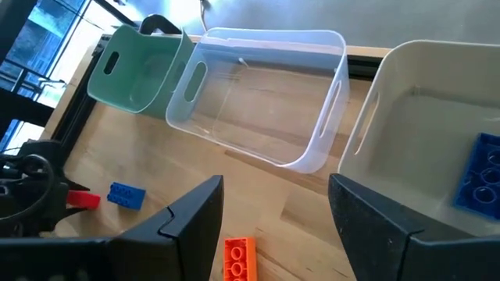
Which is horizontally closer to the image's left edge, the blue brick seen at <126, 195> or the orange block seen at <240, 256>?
The blue brick
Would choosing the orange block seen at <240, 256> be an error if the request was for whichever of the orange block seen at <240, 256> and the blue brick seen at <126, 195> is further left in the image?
Yes
